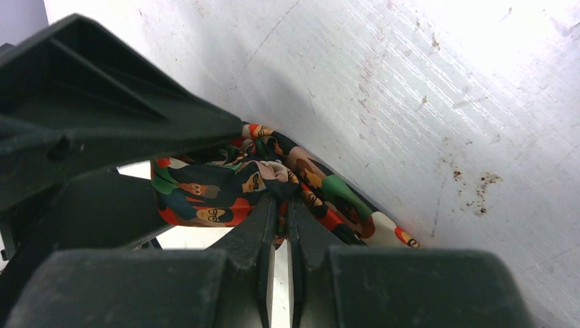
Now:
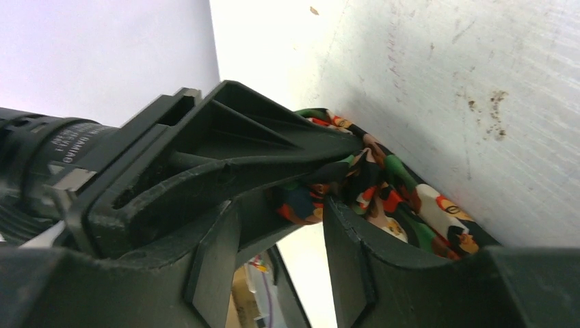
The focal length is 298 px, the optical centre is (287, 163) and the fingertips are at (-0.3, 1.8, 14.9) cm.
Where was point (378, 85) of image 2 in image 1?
[336, 110]
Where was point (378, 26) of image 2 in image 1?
[351, 45]
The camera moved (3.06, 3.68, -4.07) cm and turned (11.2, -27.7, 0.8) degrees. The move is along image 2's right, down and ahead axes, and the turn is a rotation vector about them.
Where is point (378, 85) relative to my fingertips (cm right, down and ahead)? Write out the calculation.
Same point in image 1: (336, 110)
Lens distortion: small
With the camera's turn undone = (336, 110) rotated by (-11.2, 27.7, -0.8) degrees = (509, 163)
Shift in x = 509 - 378 = 131 px
Pixels from centre = 509 - 287 = 222 px
Depth = (focal length * move right - pixels from centre * move ahead) / shift = (298 * 3.06 - 222 * (-4.07)) / 131 = (911.88 - (-903.54)) / 131 = 1815.42 / 131 = 13.9 cm
Right of the camera = (x - centre x) * depth / focal length = (378 - 287) * 13.9 / 298 = 4.2 cm
Down from the camera = (y - centre y) * depth / focal length = (85 - 163) * 13.9 / 298 = -3.6 cm
From the fingertips = (right, down, depth) - fingertips = (4.2, -3.6, 13.9) - (-0.3, 1.8, 14.9) = (4.5, -5.4, -1.0) cm
Between the fingers? no
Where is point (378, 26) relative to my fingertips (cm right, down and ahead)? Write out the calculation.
Same point in image 1: (351, 45)
Lens distortion: small
With the camera's turn undone = (351, 45) rotated by (-11.2, 27.7, -0.8) degrees = (522, 86)
Shift in x = 522 - 378 = 144 px
Pixels from centre = 522 - 287 = 235 px
Depth = (focal length * move right - pixels from centre * move ahead) / shift = (298 * 3.06 - 235 * (-4.07)) / 144 = (911.88 - (-956.45)) / 144 = 1868.33 / 144 = 13.0 cm
Right of the camera = (x - centre x) * depth / focal length = (378 - 287) * 13.0 / 298 = 4.0 cm
Down from the camera = (y - centre y) * depth / focal length = (26 - 163) * 13.0 / 298 = -6.0 cm
From the fingertips = (right, down, depth) - fingertips = (4.0, -6.0, 13.0) - (-0.3, 1.8, 14.9) = (4.3, -7.8, -1.9) cm
Between the fingers? no
